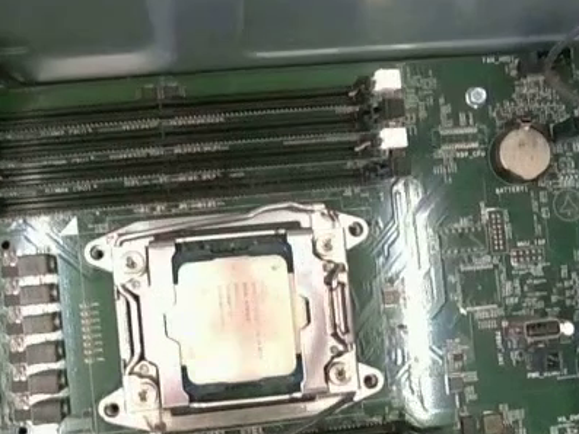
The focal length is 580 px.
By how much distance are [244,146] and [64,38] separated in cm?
7.0

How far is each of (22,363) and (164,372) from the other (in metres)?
0.05

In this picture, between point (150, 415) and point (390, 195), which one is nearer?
point (150, 415)

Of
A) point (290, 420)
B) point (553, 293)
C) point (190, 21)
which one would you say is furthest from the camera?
point (553, 293)

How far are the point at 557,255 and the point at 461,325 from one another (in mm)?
47

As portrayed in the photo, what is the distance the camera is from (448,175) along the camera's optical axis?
226mm

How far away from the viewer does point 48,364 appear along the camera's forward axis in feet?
0.63

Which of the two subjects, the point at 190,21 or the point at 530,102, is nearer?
the point at 190,21

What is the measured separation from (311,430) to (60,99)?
15.0 centimetres

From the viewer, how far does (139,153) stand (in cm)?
20.7

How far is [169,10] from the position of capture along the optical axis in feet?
0.57

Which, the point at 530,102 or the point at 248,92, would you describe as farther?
the point at 530,102

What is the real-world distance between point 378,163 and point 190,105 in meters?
0.07

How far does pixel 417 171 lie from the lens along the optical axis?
22.5 centimetres

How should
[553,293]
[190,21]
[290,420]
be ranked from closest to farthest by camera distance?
[190,21] < [290,420] < [553,293]

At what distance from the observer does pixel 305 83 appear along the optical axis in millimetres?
220

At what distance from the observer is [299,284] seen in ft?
0.67

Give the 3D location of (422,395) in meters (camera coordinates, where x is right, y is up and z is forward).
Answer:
(0.049, -0.066, 0.214)

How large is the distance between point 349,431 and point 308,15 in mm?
142

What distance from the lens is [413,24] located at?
0.20 metres

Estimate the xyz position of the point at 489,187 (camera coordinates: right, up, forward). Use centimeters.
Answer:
(7.5, 1.1, 22.9)

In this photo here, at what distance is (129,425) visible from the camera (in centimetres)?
19.5

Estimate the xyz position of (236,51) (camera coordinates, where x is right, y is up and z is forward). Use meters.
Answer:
(-0.019, 0.057, 0.207)
